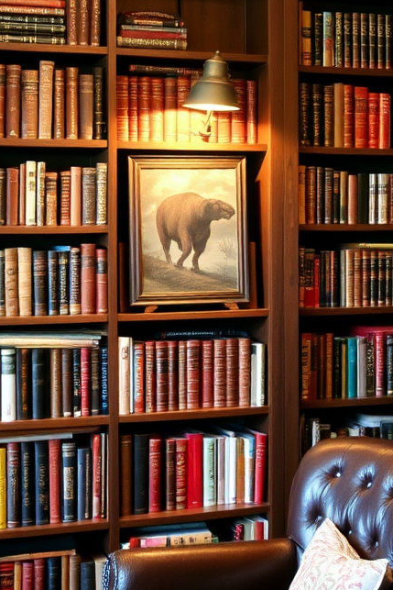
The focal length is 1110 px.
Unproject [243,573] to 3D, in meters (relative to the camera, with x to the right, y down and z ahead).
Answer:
(0.13, 0.74, 3.07)

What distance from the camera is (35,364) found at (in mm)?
3835

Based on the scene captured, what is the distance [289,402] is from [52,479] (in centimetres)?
88

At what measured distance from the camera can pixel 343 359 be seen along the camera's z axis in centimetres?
423

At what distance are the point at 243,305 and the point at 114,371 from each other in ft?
1.77

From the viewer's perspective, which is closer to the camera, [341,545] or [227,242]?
[341,545]

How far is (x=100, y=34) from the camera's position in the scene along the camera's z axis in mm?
3876

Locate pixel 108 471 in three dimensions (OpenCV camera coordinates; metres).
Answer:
(-0.30, 0.60, 3.93)

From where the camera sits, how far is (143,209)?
12.9ft

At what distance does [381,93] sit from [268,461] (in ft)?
4.90

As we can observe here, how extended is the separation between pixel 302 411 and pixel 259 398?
0.83ft

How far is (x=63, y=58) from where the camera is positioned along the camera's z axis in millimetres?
4036

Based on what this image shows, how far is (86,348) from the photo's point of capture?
390 cm

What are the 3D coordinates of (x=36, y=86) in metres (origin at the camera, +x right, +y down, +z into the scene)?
(-0.56, -0.72, 3.82)

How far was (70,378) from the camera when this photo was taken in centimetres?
390

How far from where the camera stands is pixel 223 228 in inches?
158

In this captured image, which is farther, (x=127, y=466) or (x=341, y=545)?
(x=127, y=466)

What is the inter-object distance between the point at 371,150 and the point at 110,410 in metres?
1.37

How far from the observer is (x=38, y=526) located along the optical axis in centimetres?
388

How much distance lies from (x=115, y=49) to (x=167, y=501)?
1605mm

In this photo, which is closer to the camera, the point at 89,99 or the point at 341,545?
the point at 341,545
